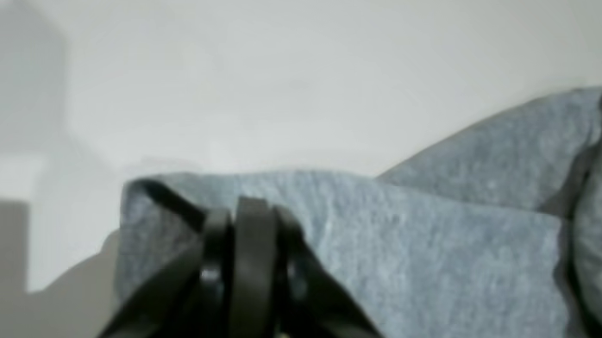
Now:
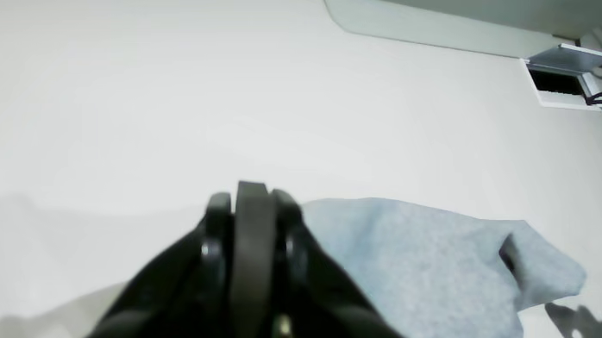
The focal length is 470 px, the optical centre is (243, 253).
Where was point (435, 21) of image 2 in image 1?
out of view
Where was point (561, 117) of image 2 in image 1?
out of view
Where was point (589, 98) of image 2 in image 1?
out of view
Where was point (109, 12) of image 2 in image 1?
out of view
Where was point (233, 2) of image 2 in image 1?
out of view
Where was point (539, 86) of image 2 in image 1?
out of view
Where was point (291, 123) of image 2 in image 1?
out of view
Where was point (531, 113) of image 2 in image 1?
out of view
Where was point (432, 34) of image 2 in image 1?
out of view
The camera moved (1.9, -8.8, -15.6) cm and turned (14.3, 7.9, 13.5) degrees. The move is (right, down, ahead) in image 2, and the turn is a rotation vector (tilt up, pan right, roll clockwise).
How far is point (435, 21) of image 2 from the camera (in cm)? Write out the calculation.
Match in image 1: out of view, so can't triangulate
Depth ≈ 53.9 cm
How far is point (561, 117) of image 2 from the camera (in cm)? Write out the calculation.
Match in image 1: out of view, so can't triangulate
Depth ≈ 60.1 cm
